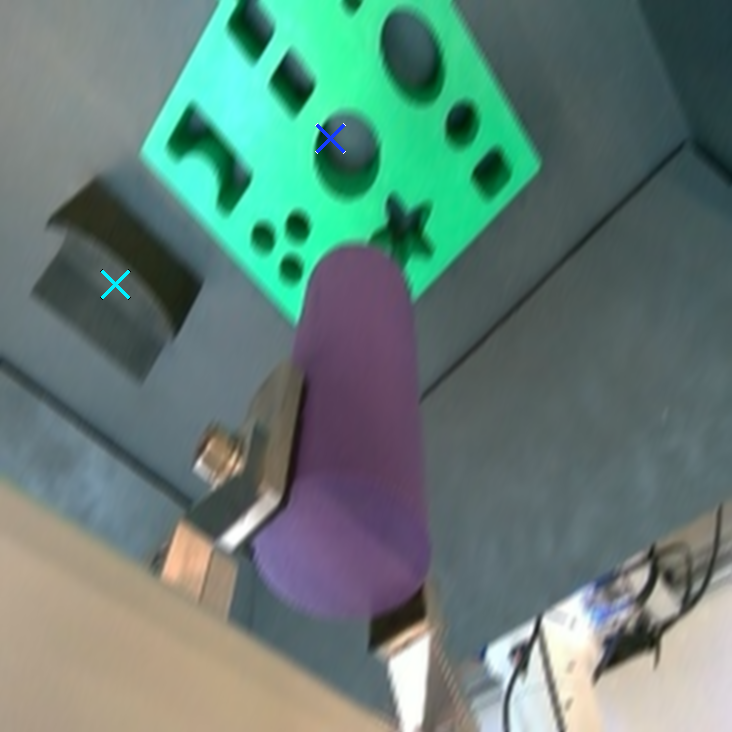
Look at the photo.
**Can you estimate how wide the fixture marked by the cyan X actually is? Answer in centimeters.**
14.9 centimeters

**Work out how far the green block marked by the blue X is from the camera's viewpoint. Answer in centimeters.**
38.8 centimeters

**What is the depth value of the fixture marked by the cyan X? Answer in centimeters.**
45.9 centimeters

